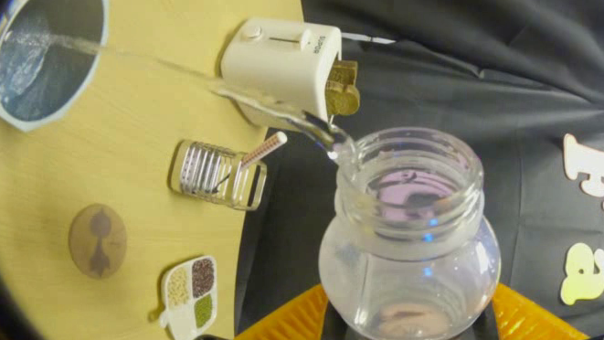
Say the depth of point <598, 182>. 653 millimetres
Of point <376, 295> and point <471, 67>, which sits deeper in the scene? point <471, 67>
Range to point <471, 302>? 81 millimetres
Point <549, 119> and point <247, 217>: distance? 1048 millimetres
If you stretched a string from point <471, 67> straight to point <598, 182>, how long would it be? 681 millimetres
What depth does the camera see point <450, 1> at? 641 millimetres
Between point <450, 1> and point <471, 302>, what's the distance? 884 millimetres
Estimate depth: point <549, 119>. 760 millimetres
